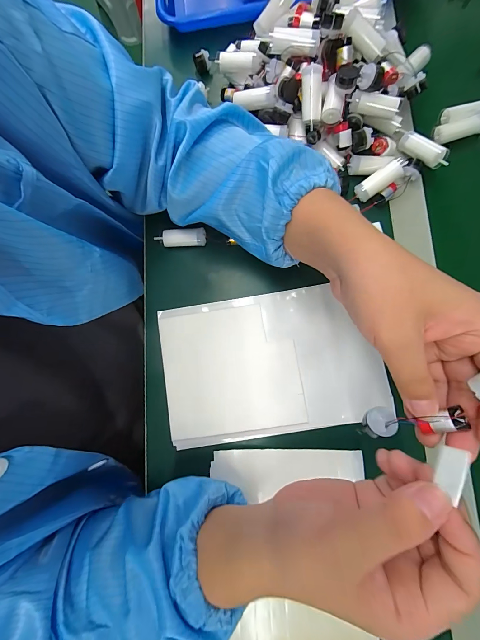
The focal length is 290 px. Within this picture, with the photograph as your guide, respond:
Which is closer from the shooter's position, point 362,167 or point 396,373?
point 396,373

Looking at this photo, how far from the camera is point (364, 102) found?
30.1 cm

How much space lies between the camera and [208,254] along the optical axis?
1.115ft

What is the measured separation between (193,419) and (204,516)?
9.4cm

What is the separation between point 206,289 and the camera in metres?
0.34

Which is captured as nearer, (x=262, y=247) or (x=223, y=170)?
(x=223, y=170)

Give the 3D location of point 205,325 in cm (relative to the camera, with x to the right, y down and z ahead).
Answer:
(-4.0, 0.5, 33.2)

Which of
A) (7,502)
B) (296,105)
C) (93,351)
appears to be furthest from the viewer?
(296,105)

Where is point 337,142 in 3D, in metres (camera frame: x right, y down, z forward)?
(0.110, -0.201, 0.316)

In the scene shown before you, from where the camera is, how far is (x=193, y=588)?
210mm

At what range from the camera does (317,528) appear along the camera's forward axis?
0.567 feet

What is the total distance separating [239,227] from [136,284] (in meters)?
0.14

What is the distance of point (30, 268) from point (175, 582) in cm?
24.2

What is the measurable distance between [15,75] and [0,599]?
34.1cm

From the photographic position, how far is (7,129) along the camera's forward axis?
0.534ft

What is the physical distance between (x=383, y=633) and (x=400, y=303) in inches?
7.15

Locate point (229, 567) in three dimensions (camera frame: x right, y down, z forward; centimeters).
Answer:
(-0.7, 16.9, 20.4)

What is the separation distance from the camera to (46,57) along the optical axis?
168 millimetres

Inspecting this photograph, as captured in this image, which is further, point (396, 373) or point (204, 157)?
point (204, 157)

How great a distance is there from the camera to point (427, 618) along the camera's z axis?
155 mm

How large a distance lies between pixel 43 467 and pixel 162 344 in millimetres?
150

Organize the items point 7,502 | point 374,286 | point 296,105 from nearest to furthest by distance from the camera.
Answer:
point 374,286 → point 7,502 → point 296,105

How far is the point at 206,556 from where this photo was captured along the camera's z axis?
0.22 metres
